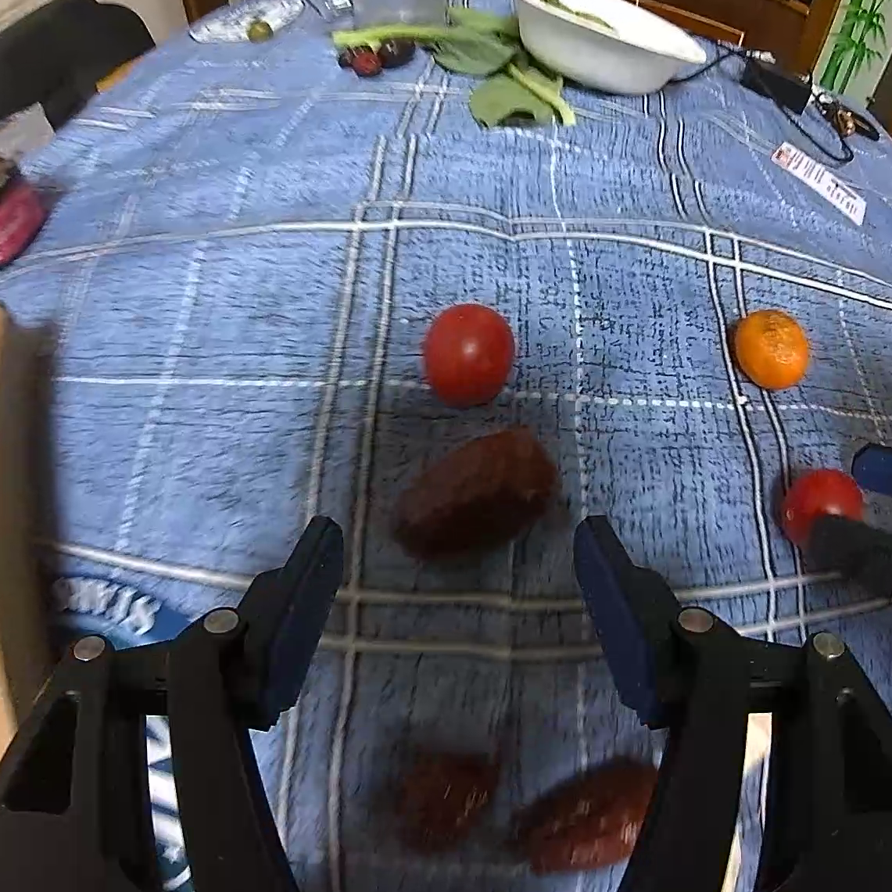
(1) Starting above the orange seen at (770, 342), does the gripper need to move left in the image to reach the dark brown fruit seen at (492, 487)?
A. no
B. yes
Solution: B
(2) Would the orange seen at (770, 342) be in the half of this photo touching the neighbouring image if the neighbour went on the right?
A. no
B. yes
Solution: B
